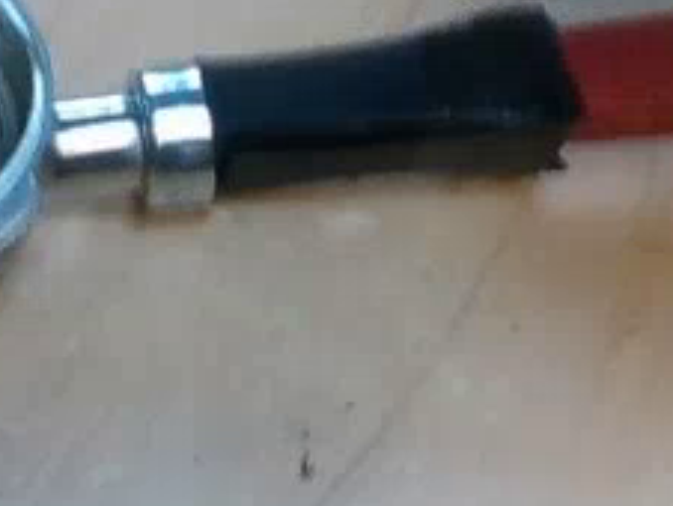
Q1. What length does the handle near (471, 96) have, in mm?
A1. 70

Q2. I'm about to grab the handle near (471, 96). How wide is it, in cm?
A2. 2.5

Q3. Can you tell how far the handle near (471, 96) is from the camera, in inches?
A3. 13.2

